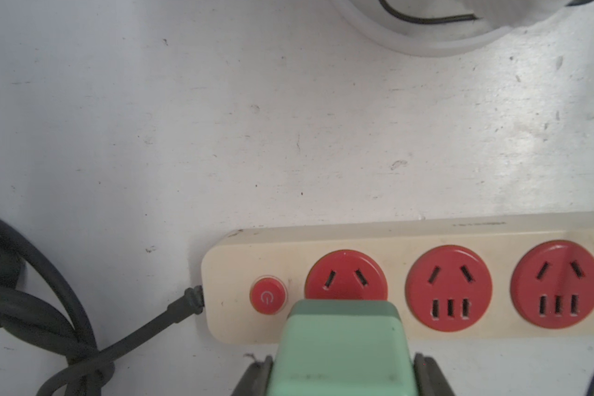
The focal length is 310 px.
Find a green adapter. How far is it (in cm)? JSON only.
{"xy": [342, 378], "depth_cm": 7.5}
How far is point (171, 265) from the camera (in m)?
0.177
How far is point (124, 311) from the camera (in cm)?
18.3
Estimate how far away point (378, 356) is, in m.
0.082
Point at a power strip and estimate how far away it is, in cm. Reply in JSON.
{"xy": [255, 254], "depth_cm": 14.2}
